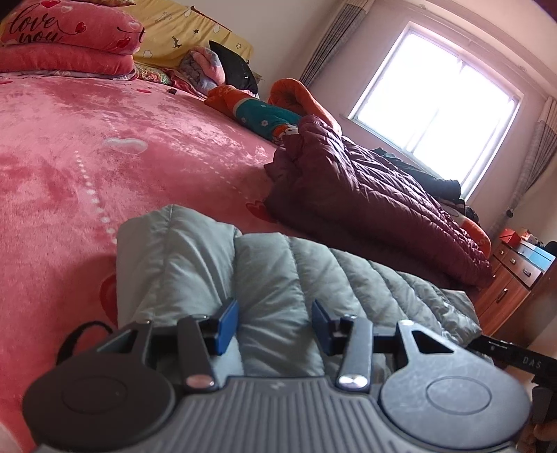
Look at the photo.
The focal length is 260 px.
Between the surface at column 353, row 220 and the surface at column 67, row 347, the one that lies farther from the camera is the surface at column 353, row 220.
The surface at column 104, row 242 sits 7 in from the camera.
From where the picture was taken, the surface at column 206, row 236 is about 6 in away.
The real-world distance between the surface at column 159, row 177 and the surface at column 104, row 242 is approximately 6 in.
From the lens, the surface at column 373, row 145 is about 84 in away.
